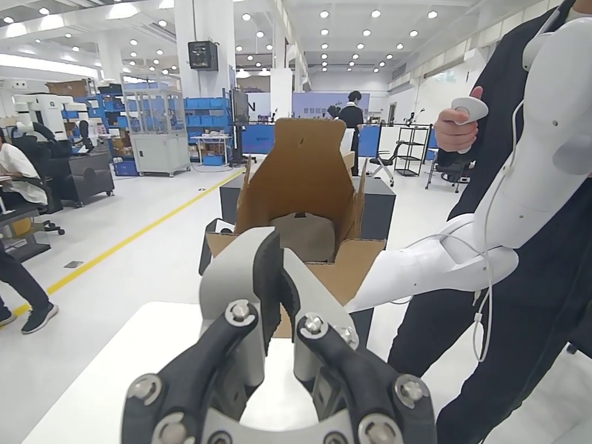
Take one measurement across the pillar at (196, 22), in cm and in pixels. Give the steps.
Physical size ≈ 109.6 cm
Opposite edges: (175, 24), (233, 19)
Size in pixels = √((233 − 175)² + (24 − 19)²) = 58 px
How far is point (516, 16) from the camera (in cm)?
502.8
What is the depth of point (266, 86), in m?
6.884
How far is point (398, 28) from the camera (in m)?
6.227
